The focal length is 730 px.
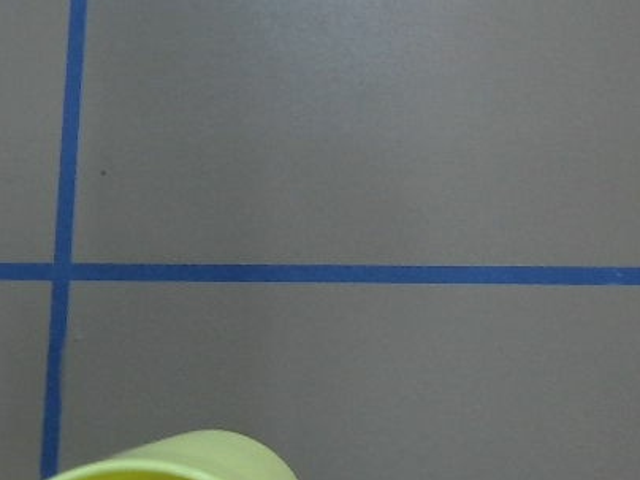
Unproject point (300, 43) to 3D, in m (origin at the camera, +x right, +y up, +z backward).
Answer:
(-0.012, 0.114, -0.423)

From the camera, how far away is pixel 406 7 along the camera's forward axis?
0.428 meters

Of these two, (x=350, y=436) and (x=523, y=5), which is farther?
(x=523, y=5)

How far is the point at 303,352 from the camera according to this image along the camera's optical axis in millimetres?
406

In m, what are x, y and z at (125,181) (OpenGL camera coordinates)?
(-0.111, 0.033, -0.410)

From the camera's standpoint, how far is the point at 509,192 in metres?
0.421

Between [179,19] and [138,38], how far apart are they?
2.7 centimetres

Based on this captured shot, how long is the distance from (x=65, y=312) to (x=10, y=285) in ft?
0.116

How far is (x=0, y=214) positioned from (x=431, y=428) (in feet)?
0.883

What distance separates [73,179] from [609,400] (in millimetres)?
322

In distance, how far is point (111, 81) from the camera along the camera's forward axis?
0.415m

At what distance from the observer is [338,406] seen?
0.405 m

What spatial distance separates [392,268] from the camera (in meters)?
0.413

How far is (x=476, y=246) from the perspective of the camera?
0.417 meters

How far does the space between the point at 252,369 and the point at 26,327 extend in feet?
0.424

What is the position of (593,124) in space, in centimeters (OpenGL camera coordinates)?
(15.5, 6.6, -42.7)

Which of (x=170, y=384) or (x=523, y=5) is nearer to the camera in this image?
(x=170, y=384)

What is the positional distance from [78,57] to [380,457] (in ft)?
0.931

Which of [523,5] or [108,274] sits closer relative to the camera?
[108,274]

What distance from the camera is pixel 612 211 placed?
16.64 inches

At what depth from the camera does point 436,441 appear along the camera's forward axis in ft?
1.331
